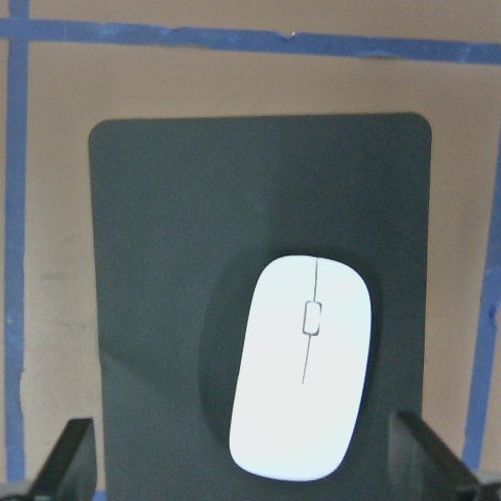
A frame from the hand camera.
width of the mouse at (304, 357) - 6 cm.
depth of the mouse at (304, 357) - 25 cm.
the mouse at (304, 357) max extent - 12 cm.
